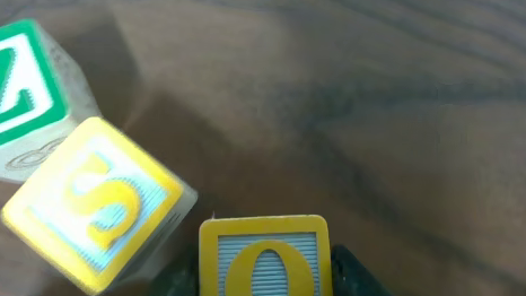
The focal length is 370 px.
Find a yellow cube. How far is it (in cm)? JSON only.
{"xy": [101, 205], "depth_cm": 8.2}
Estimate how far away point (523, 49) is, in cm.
13.5
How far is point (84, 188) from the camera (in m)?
0.08
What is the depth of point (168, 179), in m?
0.09
